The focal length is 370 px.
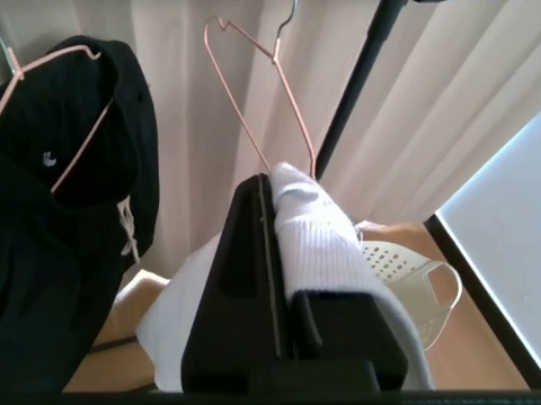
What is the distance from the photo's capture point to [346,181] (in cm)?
126.6

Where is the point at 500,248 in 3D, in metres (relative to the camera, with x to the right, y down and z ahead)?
(0.869, 0.173, 1.444)

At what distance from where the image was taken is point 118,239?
551 mm

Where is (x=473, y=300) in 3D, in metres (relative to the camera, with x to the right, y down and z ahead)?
(0.851, 0.416, 1.596)

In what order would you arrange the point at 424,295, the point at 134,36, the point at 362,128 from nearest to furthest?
1. the point at 134,36
2. the point at 362,128
3. the point at 424,295

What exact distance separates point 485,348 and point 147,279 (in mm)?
1349

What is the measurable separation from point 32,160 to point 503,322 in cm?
167.5

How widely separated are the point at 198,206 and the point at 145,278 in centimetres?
45.3

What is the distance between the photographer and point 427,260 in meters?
1.257

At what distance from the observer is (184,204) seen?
3.716 feet

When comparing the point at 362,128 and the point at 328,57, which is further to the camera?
the point at 362,128

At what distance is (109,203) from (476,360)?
1507mm

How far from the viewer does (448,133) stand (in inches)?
46.06

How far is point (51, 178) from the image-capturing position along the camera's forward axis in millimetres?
430

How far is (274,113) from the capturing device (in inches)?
35.69

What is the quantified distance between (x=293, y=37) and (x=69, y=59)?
0.464 metres

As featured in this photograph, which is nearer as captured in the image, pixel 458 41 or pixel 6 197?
pixel 6 197

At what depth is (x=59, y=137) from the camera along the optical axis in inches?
17.06

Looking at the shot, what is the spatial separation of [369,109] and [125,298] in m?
1.070

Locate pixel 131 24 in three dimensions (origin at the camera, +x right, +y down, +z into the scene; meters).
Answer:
(-0.235, -0.301, 0.602)

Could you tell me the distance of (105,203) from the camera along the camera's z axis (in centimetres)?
49.3

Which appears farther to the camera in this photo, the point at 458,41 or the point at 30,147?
the point at 458,41

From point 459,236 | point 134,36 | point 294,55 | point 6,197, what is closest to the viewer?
point 6,197
